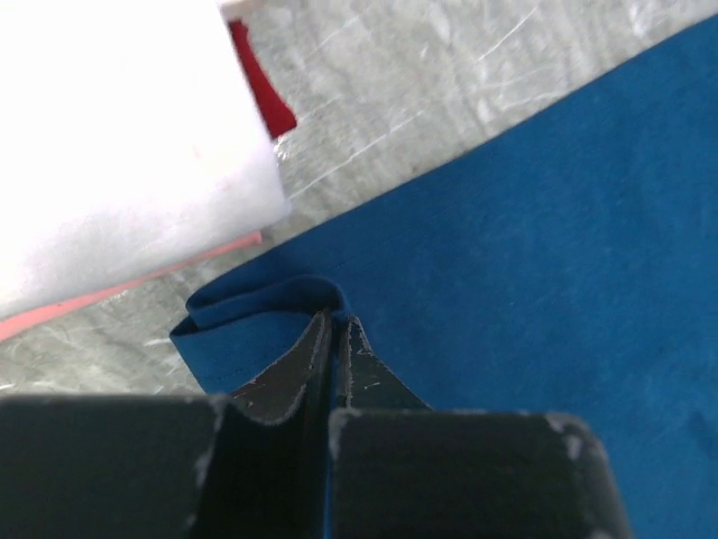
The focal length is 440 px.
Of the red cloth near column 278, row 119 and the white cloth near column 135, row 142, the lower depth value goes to the white cloth.
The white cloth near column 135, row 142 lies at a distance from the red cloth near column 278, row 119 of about 6.1cm.
